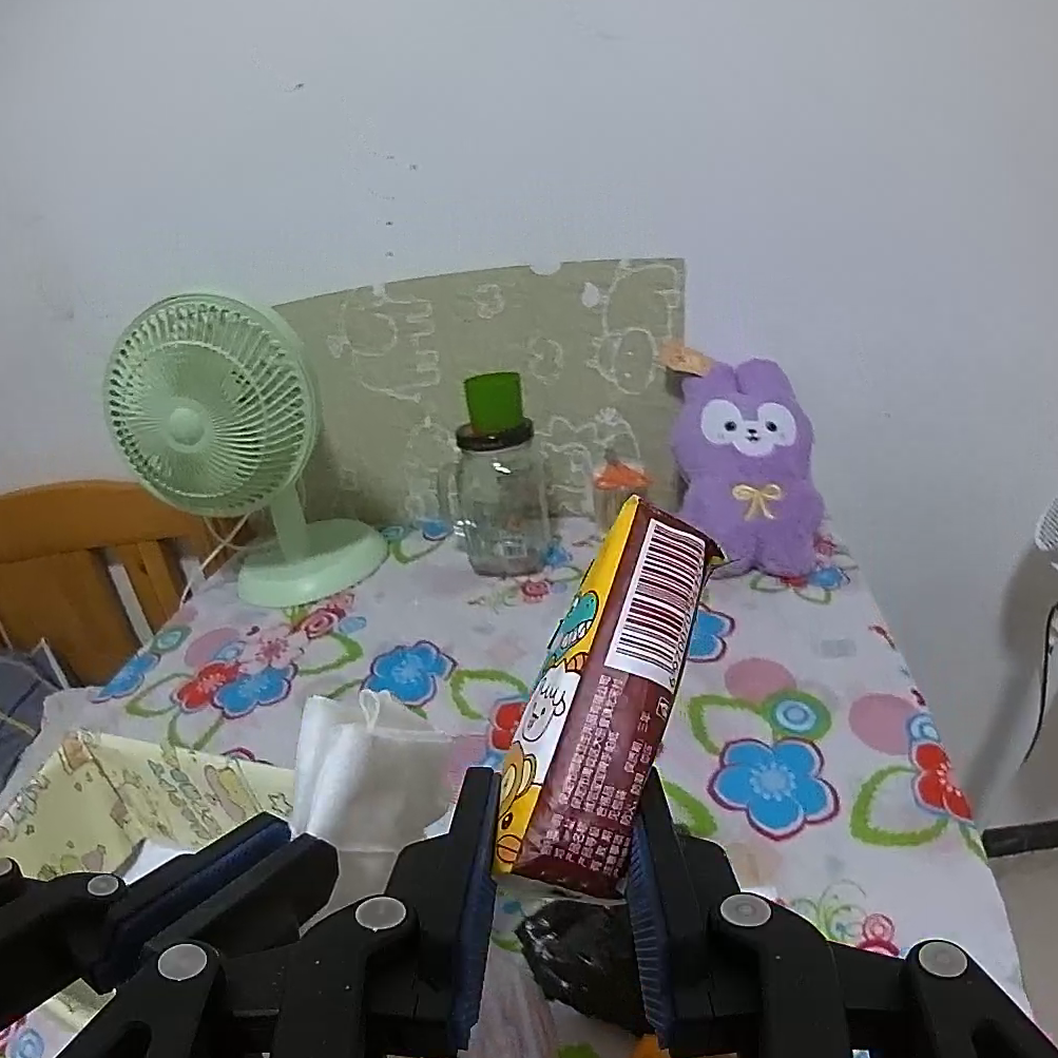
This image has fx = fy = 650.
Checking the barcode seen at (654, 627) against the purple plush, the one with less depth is the barcode.
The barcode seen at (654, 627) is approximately 0.013 m in width.
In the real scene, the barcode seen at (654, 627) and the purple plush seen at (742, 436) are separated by 0.503 m, point to point.
